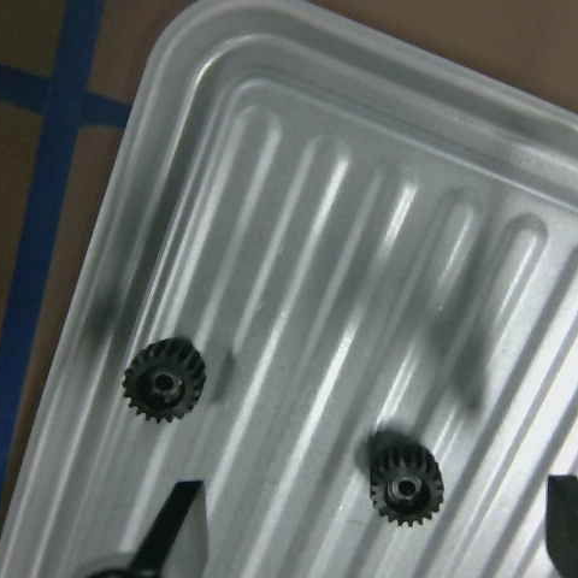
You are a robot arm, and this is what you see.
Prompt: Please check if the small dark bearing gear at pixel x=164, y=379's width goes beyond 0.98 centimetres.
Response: yes

